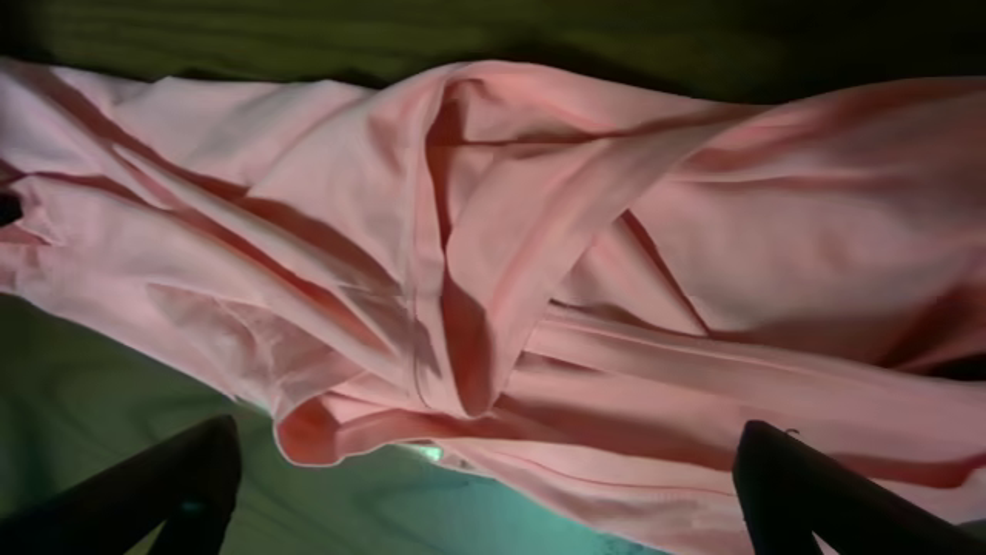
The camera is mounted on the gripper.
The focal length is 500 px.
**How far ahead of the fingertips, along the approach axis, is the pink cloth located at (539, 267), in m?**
0.116 metres

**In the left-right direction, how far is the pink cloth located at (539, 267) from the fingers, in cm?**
2.0 centimetres right

